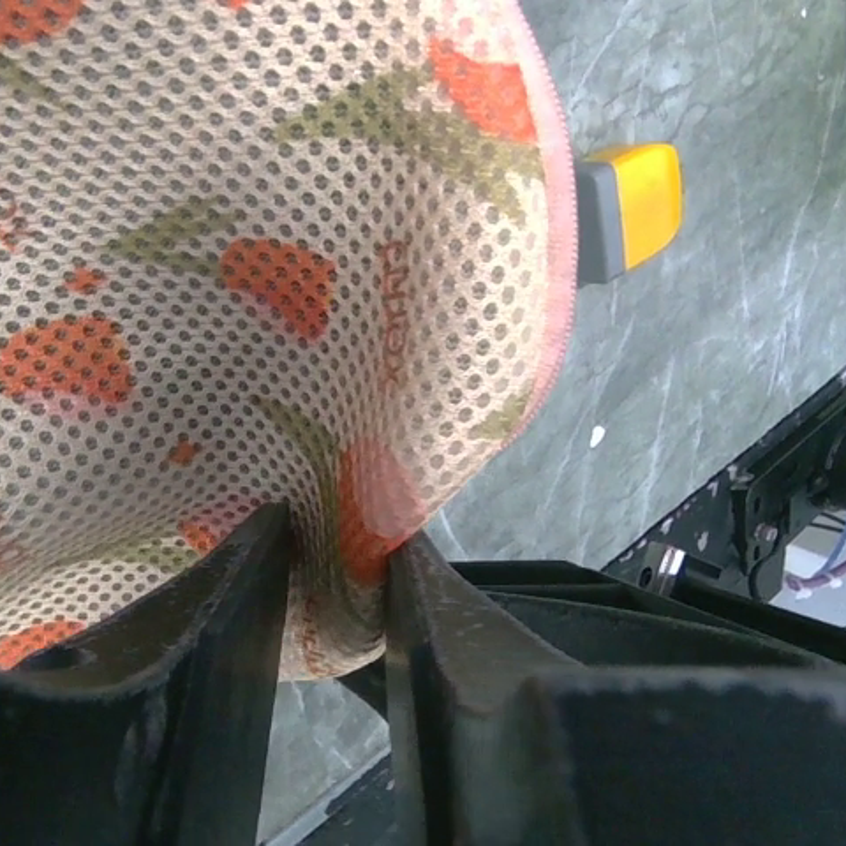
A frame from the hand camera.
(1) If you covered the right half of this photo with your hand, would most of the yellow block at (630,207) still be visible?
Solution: No.
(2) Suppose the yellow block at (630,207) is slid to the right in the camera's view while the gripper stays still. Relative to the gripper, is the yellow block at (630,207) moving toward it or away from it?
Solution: Away from it.
